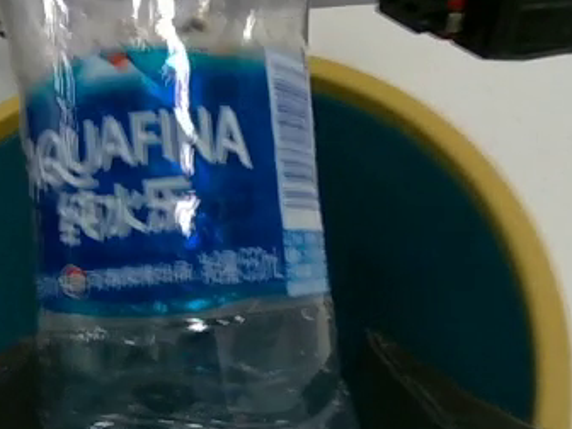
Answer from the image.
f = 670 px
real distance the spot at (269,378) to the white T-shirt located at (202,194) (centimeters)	not in frame
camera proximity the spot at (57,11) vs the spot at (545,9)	spot at (57,11)
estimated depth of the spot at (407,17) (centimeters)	34
